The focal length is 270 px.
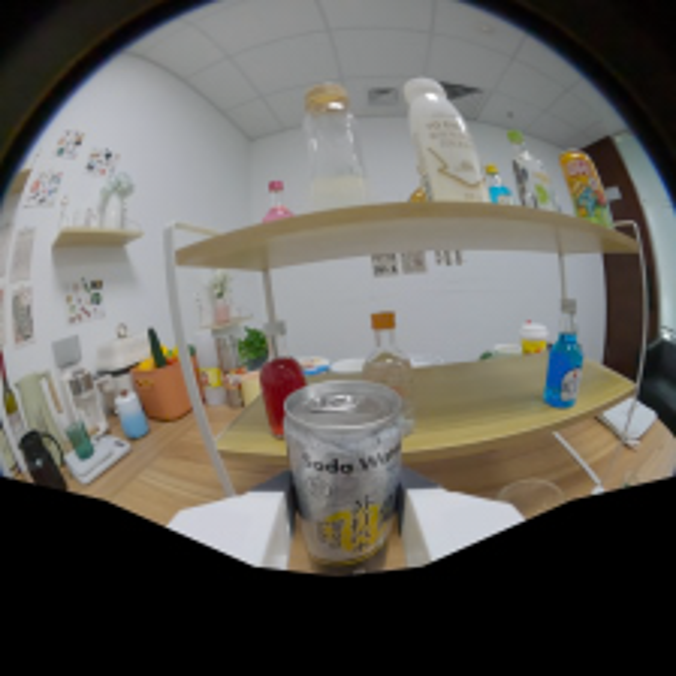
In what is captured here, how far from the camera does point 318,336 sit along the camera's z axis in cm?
209.3

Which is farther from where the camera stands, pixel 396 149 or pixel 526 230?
pixel 396 149

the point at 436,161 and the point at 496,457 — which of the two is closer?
the point at 436,161

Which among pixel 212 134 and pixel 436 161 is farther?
pixel 212 134

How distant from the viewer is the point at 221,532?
58 mm

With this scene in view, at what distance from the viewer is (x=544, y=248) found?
0.859 ft

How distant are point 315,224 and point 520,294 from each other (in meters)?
2.26

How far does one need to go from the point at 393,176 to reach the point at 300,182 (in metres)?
0.75

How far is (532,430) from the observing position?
6.26 inches

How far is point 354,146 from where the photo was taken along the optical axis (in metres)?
0.16

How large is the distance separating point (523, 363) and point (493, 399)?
0.437 ft

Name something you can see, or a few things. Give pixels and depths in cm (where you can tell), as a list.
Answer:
- blue bottle [562, 369]: 16.6 cm
- two-tier wooden shelf [408, 230]
- clear jar [333, 149]
- red bottle [279, 390]: 19.9 cm
- wooden counter [167, 475]: 35.7 cm
- orange pot [164, 387]: 55.9 cm

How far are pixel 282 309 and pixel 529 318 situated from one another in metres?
2.10

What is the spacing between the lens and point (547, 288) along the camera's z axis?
5.659 ft

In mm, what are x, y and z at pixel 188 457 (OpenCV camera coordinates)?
(-297, 233, 424)

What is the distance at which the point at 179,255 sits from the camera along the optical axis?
0.540 feet

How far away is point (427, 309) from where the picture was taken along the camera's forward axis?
1.93 meters

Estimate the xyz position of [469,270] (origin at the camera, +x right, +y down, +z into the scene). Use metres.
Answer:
(1.014, -0.541, 1.815)
